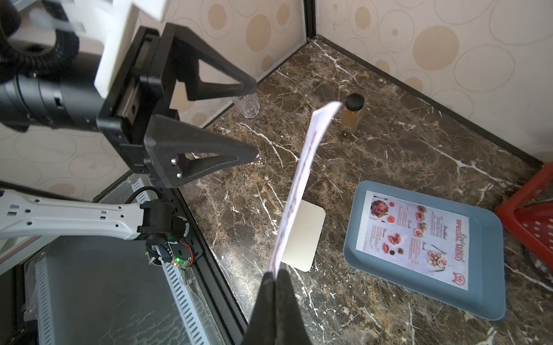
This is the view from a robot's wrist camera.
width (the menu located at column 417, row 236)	5.4 in
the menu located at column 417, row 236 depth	16.8 in
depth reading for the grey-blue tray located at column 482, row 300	14.4 in
